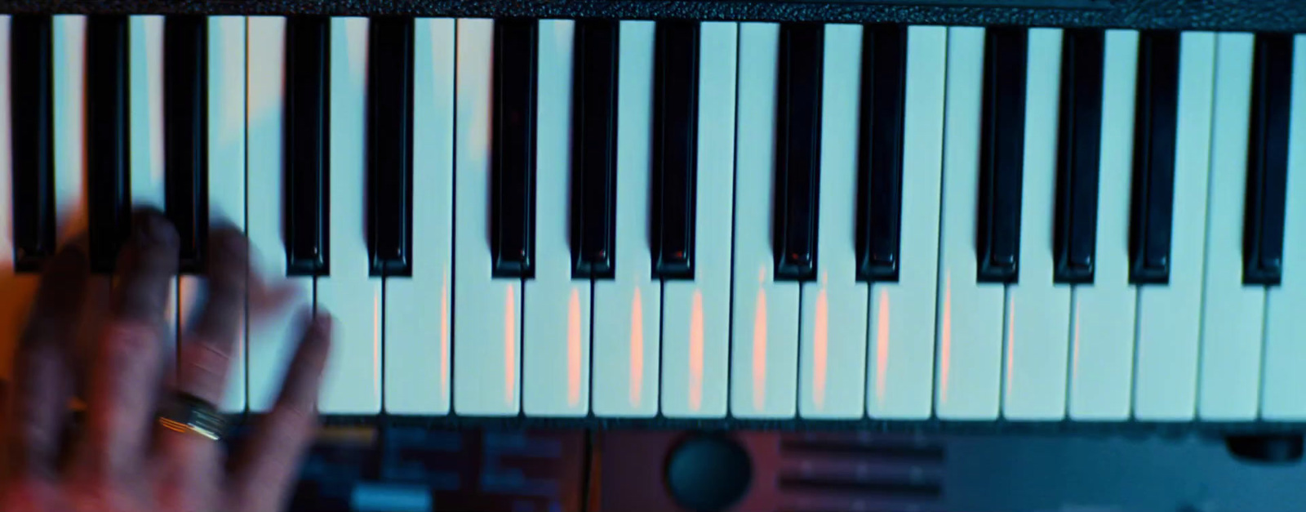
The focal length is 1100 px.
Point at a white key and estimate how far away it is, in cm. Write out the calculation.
Pixel: (713, 250)
Edges: (690, 414), (725, 22)
Apparent size = sqrt((725 - 690)^2 + (414 - 22)^2) = 394 px
Physical size ≈ 13.5 cm
Distance from the camera = focal length * physical size / apparent size = 1100 * 13.5 / 394 = 37.7 cm
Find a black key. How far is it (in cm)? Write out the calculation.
Pixel: (594, 150)
Edges: (592, 276), (597, 20)
Apparent size = sqrt((597 - 592)^2 + (276 - 20)^2) = 256 px
Physical size ≈ 8.6 cm
Distance from the camera = focal length * physical size / apparent size = 1100 * 8.6 / 256 = 37.0 cm
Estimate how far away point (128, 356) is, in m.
0.32
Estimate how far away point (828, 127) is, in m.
0.37
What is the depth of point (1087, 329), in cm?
38.5
